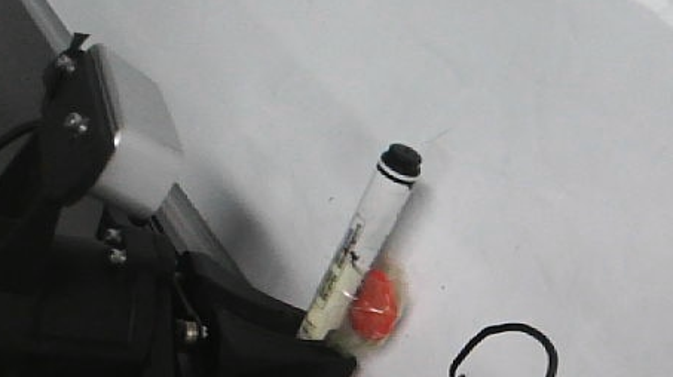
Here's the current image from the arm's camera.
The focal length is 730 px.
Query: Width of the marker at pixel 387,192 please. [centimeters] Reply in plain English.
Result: About 1.4 centimetres, judging by the image.
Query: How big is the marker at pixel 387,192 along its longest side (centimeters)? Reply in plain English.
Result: Looks like 8.4 centimetres.
